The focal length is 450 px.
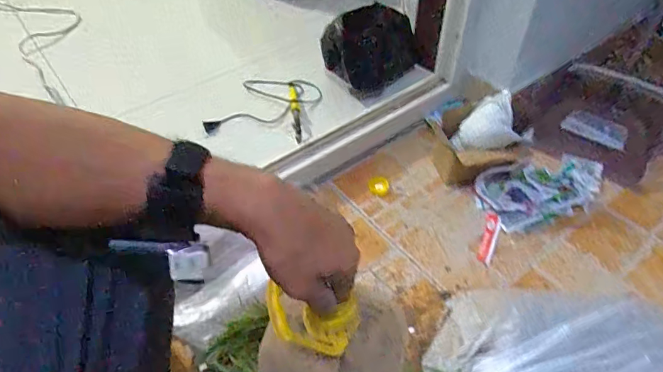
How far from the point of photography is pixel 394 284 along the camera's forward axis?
81.2cm

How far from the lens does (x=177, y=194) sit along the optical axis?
1.089 ft

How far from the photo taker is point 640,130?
97.2 centimetres

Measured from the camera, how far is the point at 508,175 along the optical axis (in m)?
0.919

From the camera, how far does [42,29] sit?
1.181 meters

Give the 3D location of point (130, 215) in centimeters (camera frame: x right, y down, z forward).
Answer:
(-14.8, 2.2, 33.4)

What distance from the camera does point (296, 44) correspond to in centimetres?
151.5

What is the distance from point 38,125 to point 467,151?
2.544ft

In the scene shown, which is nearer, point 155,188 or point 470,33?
point 155,188

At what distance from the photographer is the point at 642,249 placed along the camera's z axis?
0.816m

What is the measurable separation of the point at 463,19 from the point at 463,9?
0.066 ft

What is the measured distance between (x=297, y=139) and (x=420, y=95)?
31.7 centimetres

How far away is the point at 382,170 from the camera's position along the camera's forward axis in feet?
3.217

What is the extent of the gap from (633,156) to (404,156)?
478 millimetres

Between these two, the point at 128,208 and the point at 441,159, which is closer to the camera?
the point at 128,208

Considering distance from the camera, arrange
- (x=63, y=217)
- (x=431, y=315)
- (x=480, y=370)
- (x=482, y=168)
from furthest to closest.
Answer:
(x=482, y=168) > (x=431, y=315) > (x=480, y=370) > (x=63, y=217)

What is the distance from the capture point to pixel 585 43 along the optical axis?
1.020 metres

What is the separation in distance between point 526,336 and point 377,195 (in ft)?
1.425

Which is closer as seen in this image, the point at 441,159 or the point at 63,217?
the point at 63,217

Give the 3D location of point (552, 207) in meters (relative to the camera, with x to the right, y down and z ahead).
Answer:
(0.428, 0.041, 0.876)

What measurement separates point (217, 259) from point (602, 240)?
69.9 cm

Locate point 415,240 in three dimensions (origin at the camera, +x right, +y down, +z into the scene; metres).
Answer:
(0.162, 0.106, 0.875)

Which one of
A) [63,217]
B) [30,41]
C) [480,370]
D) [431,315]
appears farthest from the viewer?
[30,41]
